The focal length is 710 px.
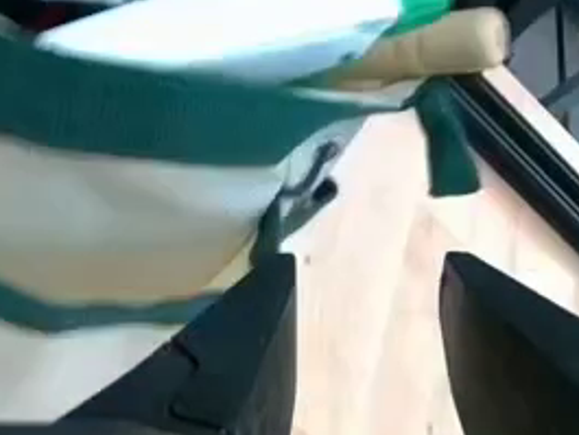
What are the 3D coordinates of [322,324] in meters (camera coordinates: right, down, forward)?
(0.016, 0.050, 0.342)

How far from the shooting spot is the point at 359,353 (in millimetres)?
350

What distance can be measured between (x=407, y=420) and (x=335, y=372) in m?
0.046

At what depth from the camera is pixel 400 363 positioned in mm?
366

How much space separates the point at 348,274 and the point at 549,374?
0.306 meters

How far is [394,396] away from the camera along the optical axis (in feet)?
1.148

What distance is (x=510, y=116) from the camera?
0.588 meters

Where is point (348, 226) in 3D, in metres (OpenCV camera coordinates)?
(0.033, 0.004, 0.396)

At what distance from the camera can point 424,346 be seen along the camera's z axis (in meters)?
0.385

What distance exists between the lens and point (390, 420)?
339 mm

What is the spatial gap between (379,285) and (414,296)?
2.7cm

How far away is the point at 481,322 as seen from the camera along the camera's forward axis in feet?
0.286

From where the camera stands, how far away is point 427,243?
0.440 m

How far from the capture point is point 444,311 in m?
0.104

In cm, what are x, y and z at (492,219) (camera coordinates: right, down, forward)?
(14.8, 0.1, 51.4)
